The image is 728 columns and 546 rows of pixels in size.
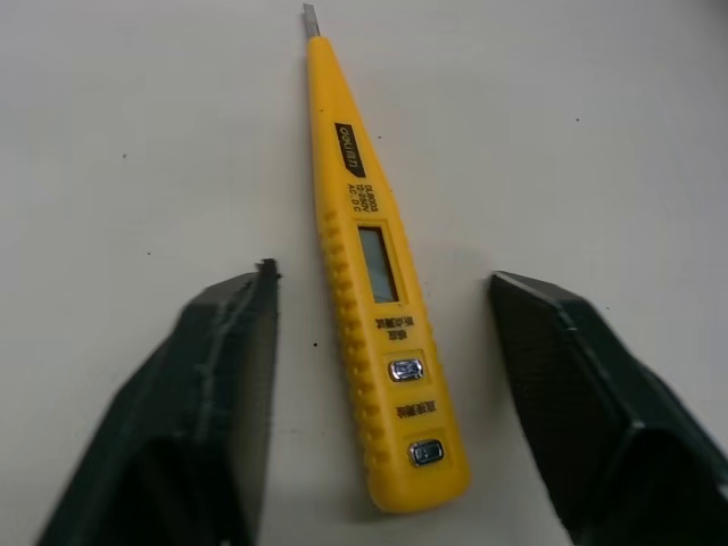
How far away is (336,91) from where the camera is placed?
10.9cm

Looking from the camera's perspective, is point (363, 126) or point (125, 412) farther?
point (363, 126)

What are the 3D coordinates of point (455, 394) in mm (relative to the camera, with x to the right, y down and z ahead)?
(19, 26, 94)

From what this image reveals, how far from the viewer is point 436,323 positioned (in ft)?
0.327

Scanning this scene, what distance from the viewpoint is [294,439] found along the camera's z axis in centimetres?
8.7

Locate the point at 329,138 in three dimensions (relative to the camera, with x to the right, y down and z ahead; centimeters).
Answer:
(-0.8, -3.0, 10.2)

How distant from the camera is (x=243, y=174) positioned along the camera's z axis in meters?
0.107

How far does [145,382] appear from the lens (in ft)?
0.202

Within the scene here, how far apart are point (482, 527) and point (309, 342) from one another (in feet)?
0.159

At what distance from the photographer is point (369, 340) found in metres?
0.083

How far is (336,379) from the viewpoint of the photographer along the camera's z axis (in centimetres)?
9.2

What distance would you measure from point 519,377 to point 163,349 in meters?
0.067

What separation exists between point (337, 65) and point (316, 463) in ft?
0.312

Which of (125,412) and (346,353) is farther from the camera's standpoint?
(346,353)

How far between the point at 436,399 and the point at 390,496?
0.73 inches

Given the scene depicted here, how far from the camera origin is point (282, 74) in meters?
0.119

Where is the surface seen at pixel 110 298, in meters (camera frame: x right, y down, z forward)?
(-0.053, 0.006, 0.094)

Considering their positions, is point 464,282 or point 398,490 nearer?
point 398,490

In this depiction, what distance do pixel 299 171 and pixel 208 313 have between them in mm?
50

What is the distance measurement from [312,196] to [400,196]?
0.071 feet

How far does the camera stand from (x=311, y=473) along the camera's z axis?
0.278ft
